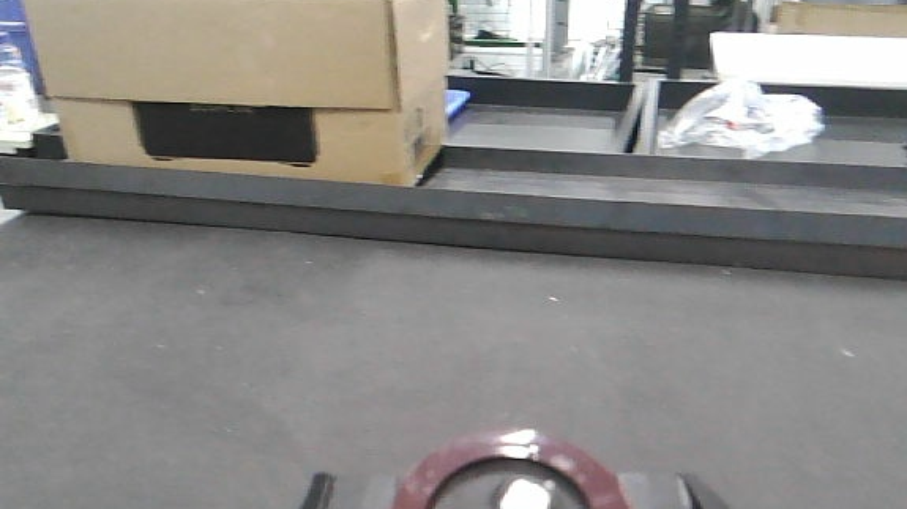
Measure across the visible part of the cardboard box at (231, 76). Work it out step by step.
Physical span ≈ 51.0 cm
Opposite edges: (41, 76), (445, 76)
Span in pixels = 445 - 41 = 404 px
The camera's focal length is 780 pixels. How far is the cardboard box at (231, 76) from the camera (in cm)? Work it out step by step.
Depth = focal length × physical span / span in pixels = 780 × 51.0 / 404 = 98.5 cm
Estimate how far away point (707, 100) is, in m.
1.605
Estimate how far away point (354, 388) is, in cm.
72.3
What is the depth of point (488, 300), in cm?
86.1
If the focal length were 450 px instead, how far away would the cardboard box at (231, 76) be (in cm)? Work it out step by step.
Depth = focal length × physical span / span in pixels = 450 × 51.0 / 404 = 56.8 cm
